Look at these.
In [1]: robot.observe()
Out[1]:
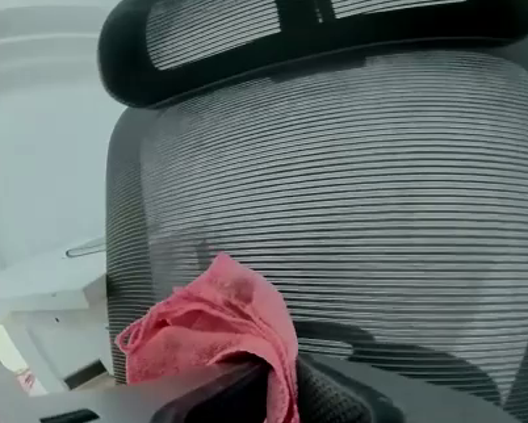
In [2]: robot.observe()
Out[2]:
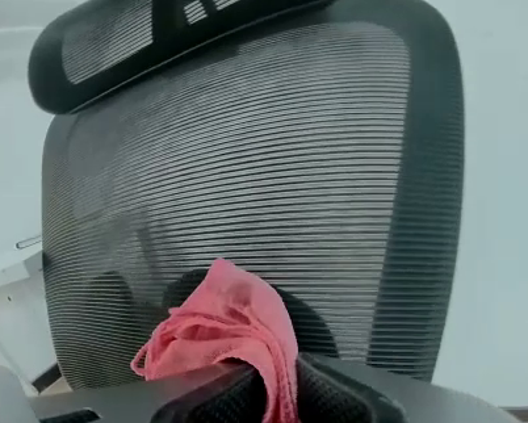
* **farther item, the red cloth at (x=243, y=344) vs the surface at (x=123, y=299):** The surface at (x=123, y=299)
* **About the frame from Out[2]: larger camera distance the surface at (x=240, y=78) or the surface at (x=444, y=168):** The surface at (x=240, y=78)
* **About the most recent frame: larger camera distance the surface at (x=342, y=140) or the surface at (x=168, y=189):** The surface at (x=168, y=189)
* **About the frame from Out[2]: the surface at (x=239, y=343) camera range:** 94 mm
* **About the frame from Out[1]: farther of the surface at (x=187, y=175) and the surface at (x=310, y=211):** The surface at (x=187, y=175)
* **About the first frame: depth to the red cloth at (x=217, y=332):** 105 mm
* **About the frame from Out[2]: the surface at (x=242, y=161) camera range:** 145 mm
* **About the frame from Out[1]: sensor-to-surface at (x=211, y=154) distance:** 177 mm
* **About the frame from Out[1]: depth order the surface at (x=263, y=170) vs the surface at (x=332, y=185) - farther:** The surface at (x=263, y=170)
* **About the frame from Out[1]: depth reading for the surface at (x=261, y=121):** 159 mm
